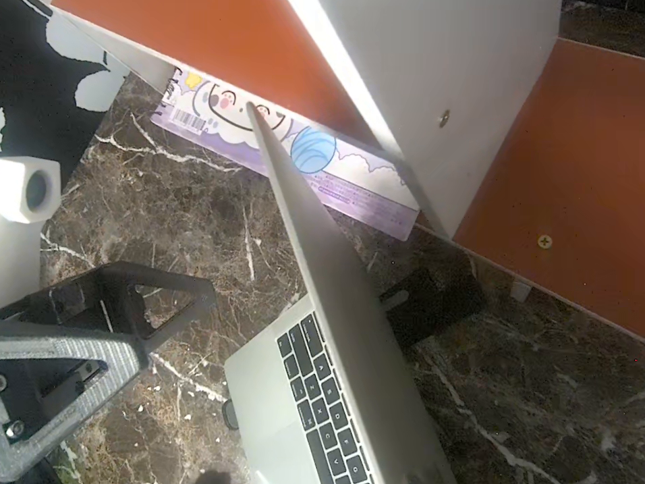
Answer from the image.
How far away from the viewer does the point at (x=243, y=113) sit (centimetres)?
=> 39.8 centimetres or so.
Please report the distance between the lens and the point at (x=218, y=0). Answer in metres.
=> Close to 0.269 metres.
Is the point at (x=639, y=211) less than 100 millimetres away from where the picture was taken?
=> No
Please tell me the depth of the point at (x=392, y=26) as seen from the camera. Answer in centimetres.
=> I'd say 13.7 centimetres.
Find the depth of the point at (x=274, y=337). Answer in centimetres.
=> 42.1 centimetres from the camera.
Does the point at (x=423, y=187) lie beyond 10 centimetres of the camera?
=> Yes
